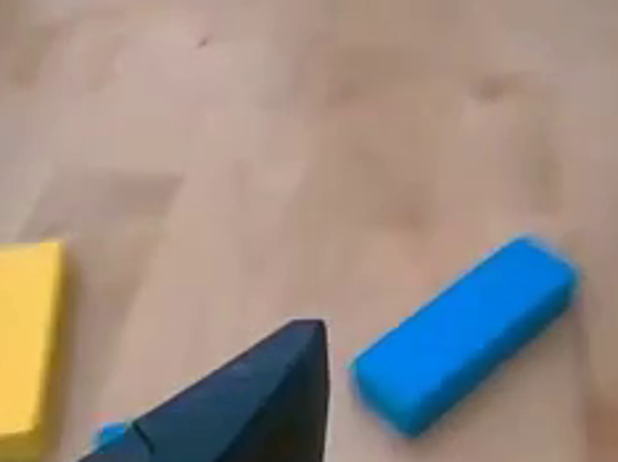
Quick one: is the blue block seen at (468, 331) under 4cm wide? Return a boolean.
True
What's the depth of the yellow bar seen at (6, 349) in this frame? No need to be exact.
From the viewpoint of this photo, the yellow bar seen at (6, 349) is 24cm away.
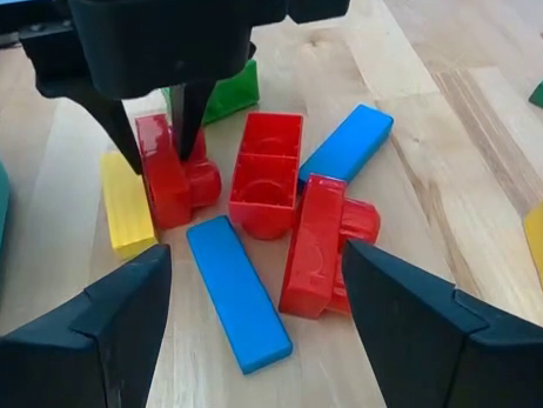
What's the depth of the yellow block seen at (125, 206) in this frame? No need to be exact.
From the viewpoint of this photo, the yellow block seen at (125, 206) is 22cm away.
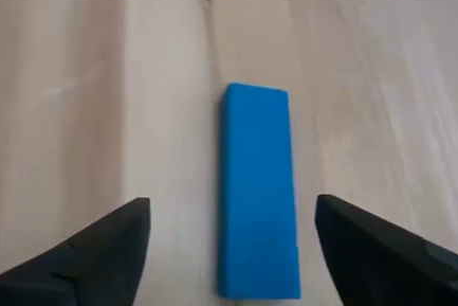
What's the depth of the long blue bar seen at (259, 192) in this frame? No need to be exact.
From the viewpoint of this photo, the long blue bar seen at (259, 192) is 15cm away.
